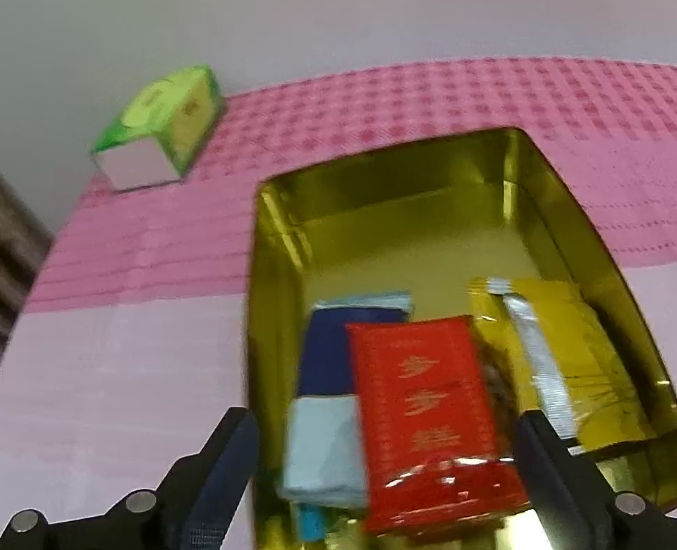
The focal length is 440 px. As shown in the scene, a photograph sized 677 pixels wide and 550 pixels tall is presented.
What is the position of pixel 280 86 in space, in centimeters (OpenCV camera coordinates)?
(-7.1, -21.9, 46.8)

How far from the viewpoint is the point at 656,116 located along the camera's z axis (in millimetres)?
300

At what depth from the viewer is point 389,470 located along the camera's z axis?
0.141 metres

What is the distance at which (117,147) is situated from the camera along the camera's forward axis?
1.199 feet

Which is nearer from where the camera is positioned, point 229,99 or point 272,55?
point 272,55

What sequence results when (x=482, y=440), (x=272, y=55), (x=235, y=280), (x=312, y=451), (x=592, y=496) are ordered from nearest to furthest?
1. (x=592, y=496)
2. (x=482, y=440)
3. (x=312, y=451)
4. (x=235, y=280)
5. (x=272, y=55)

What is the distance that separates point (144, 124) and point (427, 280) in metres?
0.298

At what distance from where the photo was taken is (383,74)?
0.427m

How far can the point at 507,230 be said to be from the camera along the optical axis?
259mm

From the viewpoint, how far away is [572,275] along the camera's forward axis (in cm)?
22.3

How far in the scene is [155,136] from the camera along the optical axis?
35.4 centimetres

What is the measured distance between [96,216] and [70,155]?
0.933 ft

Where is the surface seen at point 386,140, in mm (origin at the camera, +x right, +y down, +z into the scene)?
(38, -112, 348)

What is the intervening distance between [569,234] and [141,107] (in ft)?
1.319

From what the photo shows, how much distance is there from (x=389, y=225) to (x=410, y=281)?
48 millimetres

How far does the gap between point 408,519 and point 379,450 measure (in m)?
0.029

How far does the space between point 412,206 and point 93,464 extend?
0.903ft

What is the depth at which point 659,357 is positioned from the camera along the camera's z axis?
0.139 metres

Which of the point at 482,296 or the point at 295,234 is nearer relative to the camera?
the point at 482,296

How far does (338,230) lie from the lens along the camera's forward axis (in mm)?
292

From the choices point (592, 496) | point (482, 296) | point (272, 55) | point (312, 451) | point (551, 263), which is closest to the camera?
point (592, 496)

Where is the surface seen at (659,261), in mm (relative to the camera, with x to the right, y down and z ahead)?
(199, -11, 216)

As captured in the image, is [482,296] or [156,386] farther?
[156,386]
